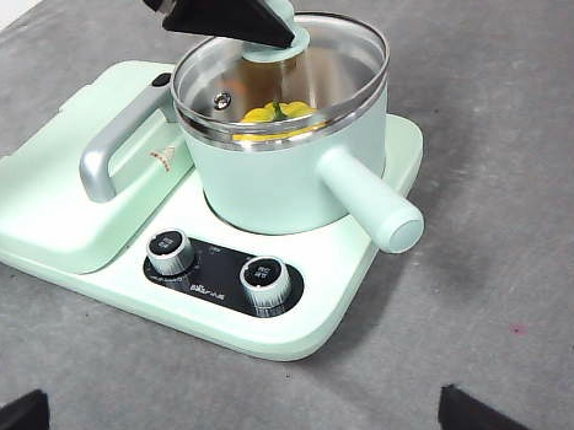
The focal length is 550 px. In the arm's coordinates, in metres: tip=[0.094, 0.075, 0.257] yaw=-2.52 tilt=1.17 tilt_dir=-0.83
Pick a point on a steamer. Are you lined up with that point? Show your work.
Steamer: at (283, 178)
Going straight down, the gripper lands: below the image
Gap right in the image ~ -0.006 m
Gap up in the image ~ 0.249 m
Image right, in the arm's axes = (cos(yaw), sin(yaw)) = (cos(-2.52), sin(-2.52)) = (-0.813, -0.582)
Image up, in the arm's axes = (-sin(yaw), cos(yaw)) = (0.582, -0.813)
Move = gap right * image right + gap up * image up = -0.006 * (-0.813, -0.582) + 0.249 * (0.582, -0.813) = (0.150, -0.199) m
New position = tip + move = (0.094, 0.075) + (0.150, -0.199) = (0.244, -0.124) m
Distance to move = sqrt(0.150**2 + (-0.199)**2) = 0.249 m
Lined up (within 0.02 m)? 0.249 >= 0.02, so no
